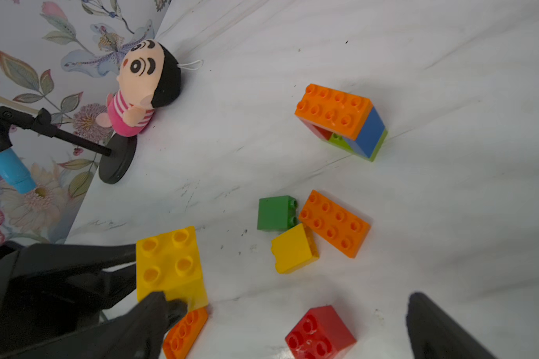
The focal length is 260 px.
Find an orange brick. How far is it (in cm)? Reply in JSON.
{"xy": [324, 217], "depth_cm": 24.6}
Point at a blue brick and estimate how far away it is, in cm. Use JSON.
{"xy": [363, 145], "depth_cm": 22.2}
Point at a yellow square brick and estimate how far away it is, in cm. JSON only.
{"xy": [167, 256], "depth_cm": 13.0}
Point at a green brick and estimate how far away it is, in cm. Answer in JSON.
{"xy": [277, 208], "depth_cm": 27.1}
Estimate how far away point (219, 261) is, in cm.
31.2
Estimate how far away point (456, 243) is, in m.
0.193
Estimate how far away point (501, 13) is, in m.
0.227
